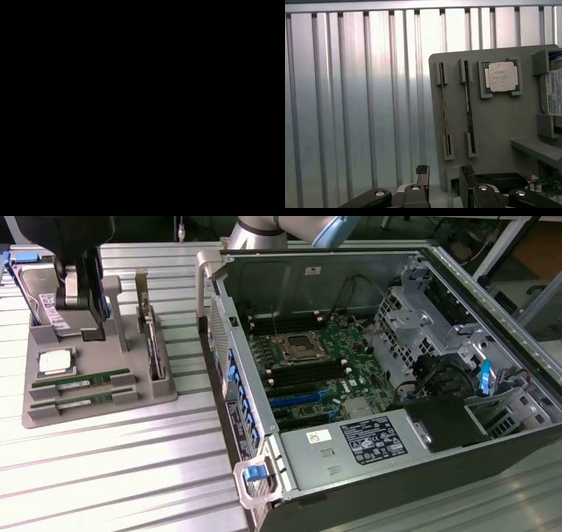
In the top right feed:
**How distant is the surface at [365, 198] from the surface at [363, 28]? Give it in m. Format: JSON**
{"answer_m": 0.295}

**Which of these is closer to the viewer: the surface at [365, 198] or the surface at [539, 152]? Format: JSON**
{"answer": "surface at [365, 198]"}

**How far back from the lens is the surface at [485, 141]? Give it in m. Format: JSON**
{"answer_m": 0.322}

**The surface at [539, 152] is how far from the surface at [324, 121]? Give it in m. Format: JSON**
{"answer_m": 0.310}

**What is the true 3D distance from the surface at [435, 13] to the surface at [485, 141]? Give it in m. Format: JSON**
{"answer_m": 0.214}

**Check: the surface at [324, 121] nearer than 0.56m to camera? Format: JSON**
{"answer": true}

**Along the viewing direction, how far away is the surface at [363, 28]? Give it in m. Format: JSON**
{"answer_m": 0.335}

